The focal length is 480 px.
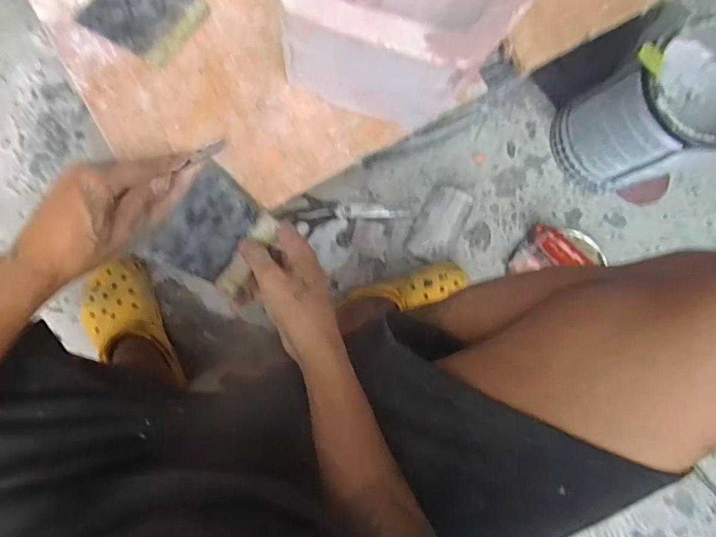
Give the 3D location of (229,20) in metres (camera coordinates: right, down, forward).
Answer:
(-0.130, -0.248, 0.471)

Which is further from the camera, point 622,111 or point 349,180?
point 349,180

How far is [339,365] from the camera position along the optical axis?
37.4 centimetres

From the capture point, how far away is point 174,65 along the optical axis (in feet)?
1.500

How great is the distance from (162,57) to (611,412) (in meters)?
0.485

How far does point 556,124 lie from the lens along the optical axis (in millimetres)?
780

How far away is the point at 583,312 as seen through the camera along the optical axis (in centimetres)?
35.3

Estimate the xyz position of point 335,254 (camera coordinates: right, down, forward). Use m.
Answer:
(-0.037, -0.021, 0.727)

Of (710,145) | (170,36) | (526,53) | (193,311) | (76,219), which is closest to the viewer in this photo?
(76,219)

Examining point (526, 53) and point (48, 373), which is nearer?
point (48, 373)

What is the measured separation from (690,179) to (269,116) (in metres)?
0.669

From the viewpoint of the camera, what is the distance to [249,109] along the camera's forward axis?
0.464 m

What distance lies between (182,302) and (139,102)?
0.332 m

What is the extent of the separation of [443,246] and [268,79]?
1.247 feet

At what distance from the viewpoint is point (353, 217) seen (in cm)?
73.1

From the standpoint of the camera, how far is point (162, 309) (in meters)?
0.690

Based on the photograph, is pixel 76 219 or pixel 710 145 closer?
pixel 76 219

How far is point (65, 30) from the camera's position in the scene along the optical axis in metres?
0.446

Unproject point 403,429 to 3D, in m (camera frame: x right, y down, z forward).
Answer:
(0.034, 0.130, 0.390)

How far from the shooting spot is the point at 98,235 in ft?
1.183

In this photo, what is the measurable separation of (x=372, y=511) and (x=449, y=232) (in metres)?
0.480

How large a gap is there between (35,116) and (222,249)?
49.9 centimetres

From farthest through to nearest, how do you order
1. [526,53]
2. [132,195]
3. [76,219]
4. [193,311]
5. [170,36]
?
[193,311] > [526,53] > [170,36] > [132,195] > [76,219]
